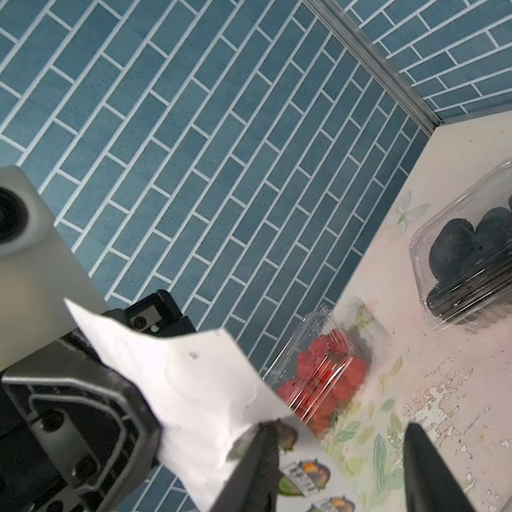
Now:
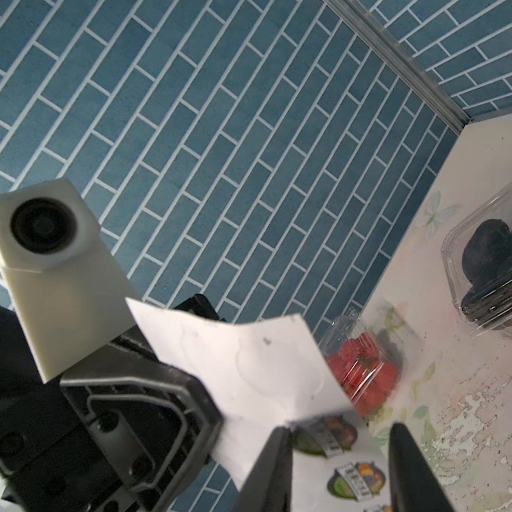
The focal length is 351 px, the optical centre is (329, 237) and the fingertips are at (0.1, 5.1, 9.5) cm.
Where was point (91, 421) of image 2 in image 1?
[33, 421]
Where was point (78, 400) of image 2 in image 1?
[20, 398]
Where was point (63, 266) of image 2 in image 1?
[12, 258]
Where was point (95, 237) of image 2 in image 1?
[49, 229]
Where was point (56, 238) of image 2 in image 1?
[5, 229]
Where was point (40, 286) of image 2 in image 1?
out of view
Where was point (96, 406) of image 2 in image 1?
[39, 405]
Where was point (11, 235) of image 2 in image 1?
out of view
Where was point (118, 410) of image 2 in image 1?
[63, 410]
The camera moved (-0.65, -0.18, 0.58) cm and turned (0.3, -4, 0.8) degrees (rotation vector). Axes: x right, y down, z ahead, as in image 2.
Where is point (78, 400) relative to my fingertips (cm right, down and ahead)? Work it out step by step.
Same point in image 1: (20, 398)
Lens distortion: small, but non-square pixels can throw off triangulation
Estimated depth ≈ 13.7 cm
Right of the camera ≈ -9.9 cm
Down from the camera ≈ 5.9 cm
From the fingertips = (right, down, depth) - fingertips = (-9.9, 5.9, 13.7) - (0.1, 5.1, 9.5) = (-10.0, 0.8, 4.2) cm
Between the fingers? no
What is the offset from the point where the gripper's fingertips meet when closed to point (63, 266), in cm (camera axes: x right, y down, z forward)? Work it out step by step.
Same point in image 1: (12, 258)
Lens distortion: small
With the camera's turn undone = (12, 258) rotated by (-0.3, 4, -0.8) degrees = (54, 263)
Shift in x = 54 - 63 = -9 px, too small to triangulate
Estimated depth ≈ 16.0 cm
Right of the camera = (x - centre x) × depth / focal length = (63 - 329) × 16.0 / 351 = -12.1 cm
Down from the camera = (y - centre y) × depth / focal length = (266 - 237) × 16.0 / 351 = 1.3 cm
From the fingertips = (right, down, depth) - fingertips = (-12.1, 1.3, 16.0) - (0.1, 5.1, 9.5) = (-12.2, -3.8, 6.5) cm
Between the fingers? no
